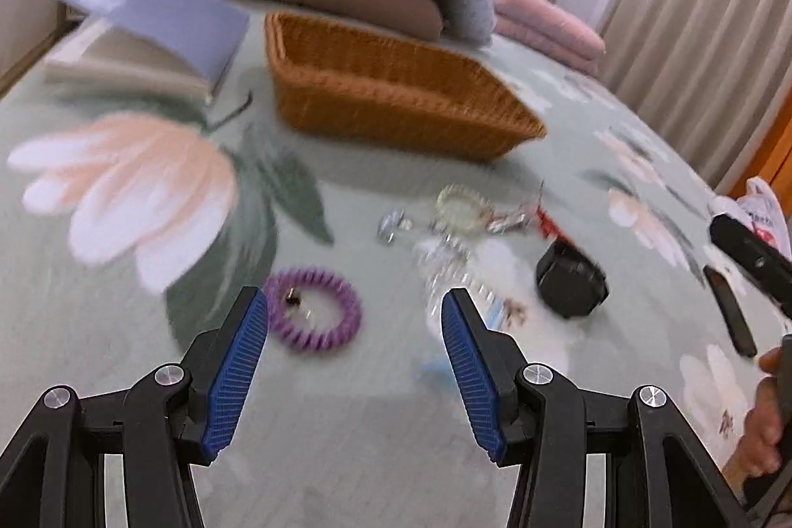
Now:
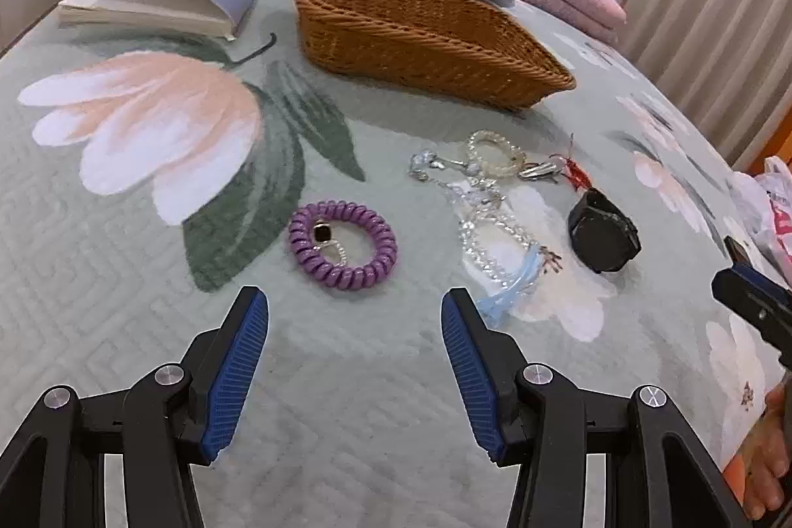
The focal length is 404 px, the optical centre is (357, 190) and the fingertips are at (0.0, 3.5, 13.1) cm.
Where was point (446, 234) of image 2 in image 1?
[411, 295]
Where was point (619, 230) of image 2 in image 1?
[585, 279]
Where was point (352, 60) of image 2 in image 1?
[325, 120]
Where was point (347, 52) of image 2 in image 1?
[320, 112]
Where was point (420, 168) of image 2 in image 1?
[388, 230]
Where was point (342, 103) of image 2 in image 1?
[315, 166]
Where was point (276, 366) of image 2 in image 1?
[251, 421]
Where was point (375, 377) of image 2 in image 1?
[344, 431]
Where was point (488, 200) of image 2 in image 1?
[454, 258]
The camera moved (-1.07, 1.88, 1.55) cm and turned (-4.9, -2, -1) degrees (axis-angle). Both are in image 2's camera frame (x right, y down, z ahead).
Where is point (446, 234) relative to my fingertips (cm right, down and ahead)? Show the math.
Same point in image 1: (411, 295)
Lens distortion: too large to triangulate
Depth by eye ≈ 23.2 cm
Right of the camera = (x - centre x) * depth / focal length = (446 - 357) * 23.2 / 404 = 5.1 cm
Down from the camera = (y - centre y) * depth / focal length = (234 - 190) * 23.2 / 404 = 2.5 cm
Offset = (right, down, depth) - fingertips = (5.1, 2.5, 23.2) - (0.0, 3.5, 13.1) = (5.1, -1.0, 10.1) cm
Between the fingers? no
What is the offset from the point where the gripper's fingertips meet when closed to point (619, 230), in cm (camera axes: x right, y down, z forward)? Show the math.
Same point in image 1: (585, 279)
Lens distortion: too large to triangulate
Depth by eye ≈ 24.5 cm
Right of the camera ≈ 18.8 cm
Down from the camera ≈ 2.9 cm
Offset = (right, down, depth) - fingertips = (18.8, 2.9, 24.5) - (0.0, 3.5, 13.1) = (18.8, -0.6, 11.4) cm
Between the fingers? no
